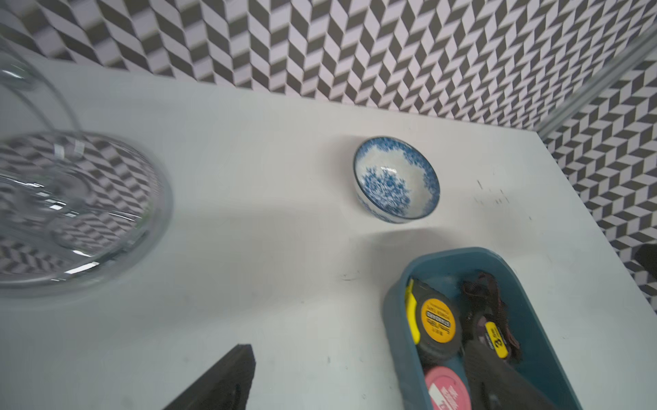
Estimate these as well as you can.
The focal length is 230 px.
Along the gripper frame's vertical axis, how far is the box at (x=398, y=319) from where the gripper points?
Down 3.9 inches.
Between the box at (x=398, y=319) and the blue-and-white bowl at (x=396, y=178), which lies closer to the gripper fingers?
The box.
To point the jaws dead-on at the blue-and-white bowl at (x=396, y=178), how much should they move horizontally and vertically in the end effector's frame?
Right 3.3 inches, then down 1.0 inches.
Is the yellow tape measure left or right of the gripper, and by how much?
Right 4.1 inches.
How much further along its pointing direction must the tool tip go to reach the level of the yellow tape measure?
~4.5 inches.
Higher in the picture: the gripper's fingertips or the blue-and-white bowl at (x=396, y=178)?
The blue-and-white bowl at (x=396, y=178).
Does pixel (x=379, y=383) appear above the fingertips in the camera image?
No.
